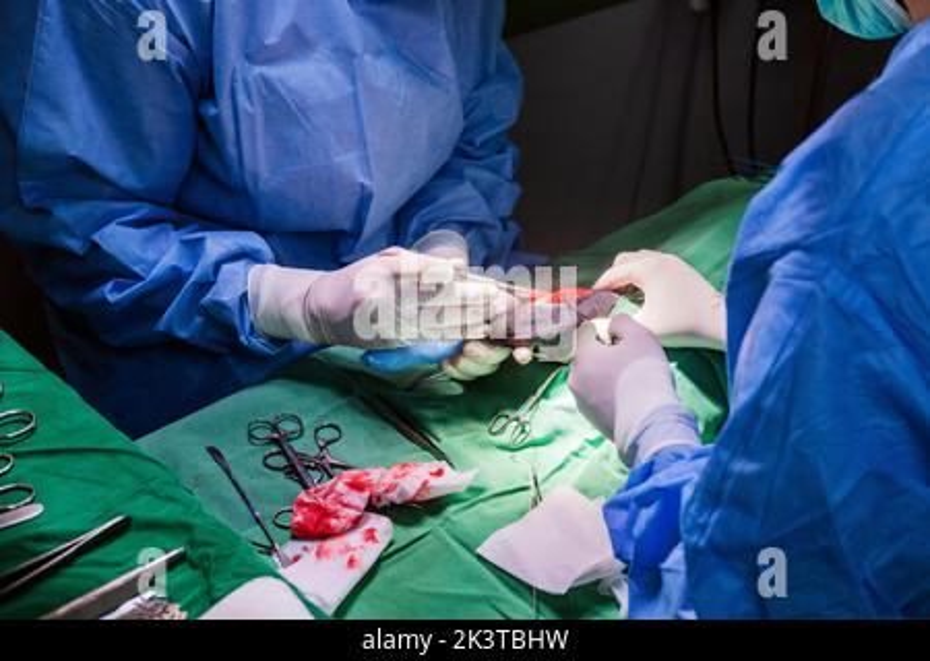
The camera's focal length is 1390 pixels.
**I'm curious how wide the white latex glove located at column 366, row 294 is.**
8.9 centimetres

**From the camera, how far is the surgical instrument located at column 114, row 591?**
101.5 centimetres

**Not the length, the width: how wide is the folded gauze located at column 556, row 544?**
10.8 centimetres

